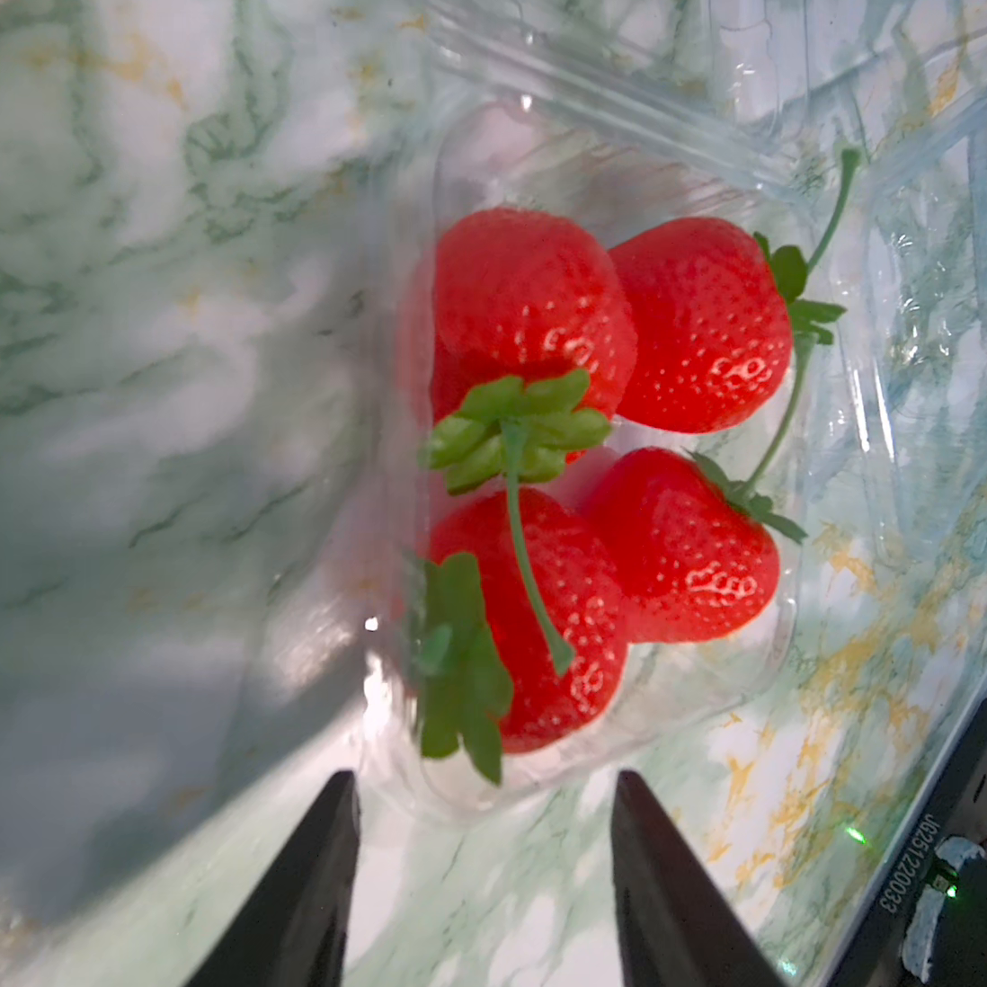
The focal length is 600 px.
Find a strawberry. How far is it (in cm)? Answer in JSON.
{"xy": [693, 553], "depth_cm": 11.6}
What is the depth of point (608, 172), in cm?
13.2
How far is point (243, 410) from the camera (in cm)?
9.5
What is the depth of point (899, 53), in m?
0.197
